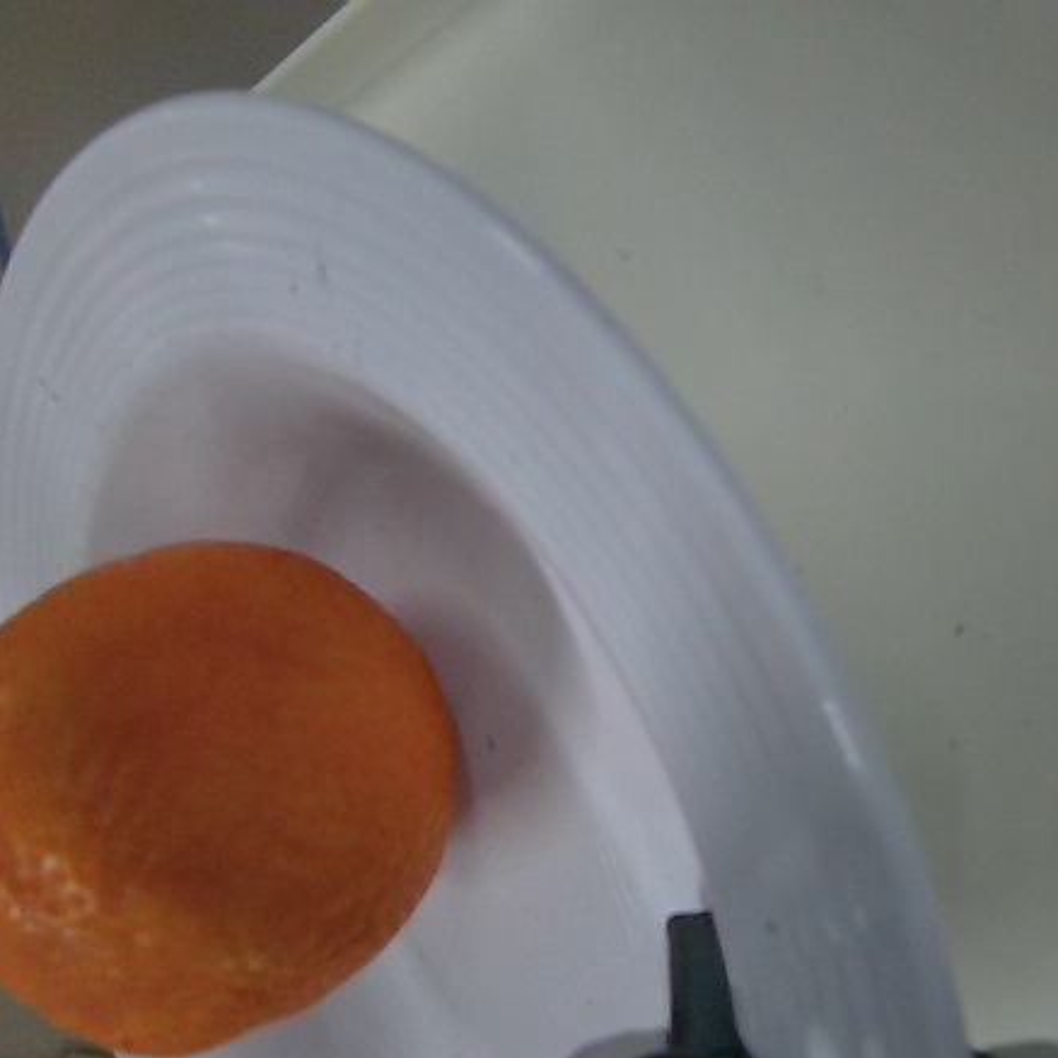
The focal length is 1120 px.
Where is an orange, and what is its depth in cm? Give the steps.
Position in the image: (189, 762)
Endpoints: (96, 567), (282, 1016)
Span in the image = √((282 − 96)² + (1016 − 567)²) = 486 px
Actual span ≈ 6.4 cm
Depth = focal length × actual span ÷ span in the image = 1120 × 6.4 ÷ 486 = 14.7 cm
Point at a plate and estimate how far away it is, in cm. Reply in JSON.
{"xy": [264, 332], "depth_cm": 13.7}
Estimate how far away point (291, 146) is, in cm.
12.1
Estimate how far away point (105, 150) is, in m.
0.141
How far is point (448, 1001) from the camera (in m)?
0.199
